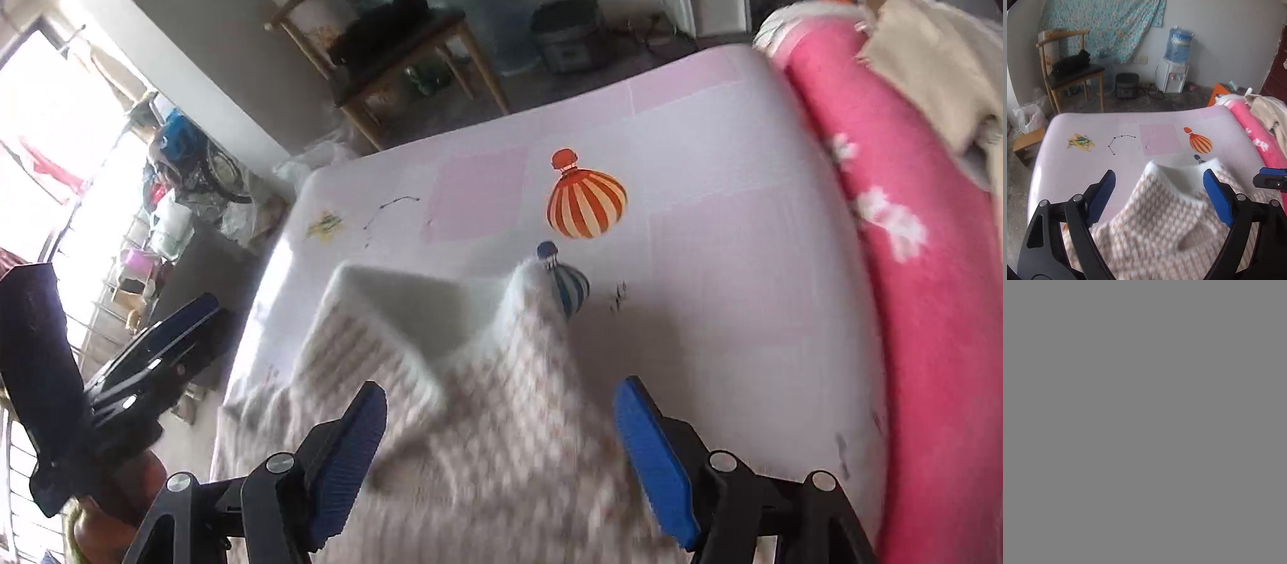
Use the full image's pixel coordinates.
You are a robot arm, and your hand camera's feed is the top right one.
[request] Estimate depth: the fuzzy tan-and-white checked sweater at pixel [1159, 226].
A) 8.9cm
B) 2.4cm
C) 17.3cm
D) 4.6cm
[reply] C) 17.3cm
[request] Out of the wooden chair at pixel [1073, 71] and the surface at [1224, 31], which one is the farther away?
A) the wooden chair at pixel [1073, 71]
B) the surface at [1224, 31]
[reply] B) the surface at [1224, 31]
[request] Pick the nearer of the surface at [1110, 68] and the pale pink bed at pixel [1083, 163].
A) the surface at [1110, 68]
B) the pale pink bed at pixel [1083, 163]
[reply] B) the pale pink bed at pixel [1083, 163]
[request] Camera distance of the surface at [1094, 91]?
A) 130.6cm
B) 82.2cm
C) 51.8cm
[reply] A) 130.6cm
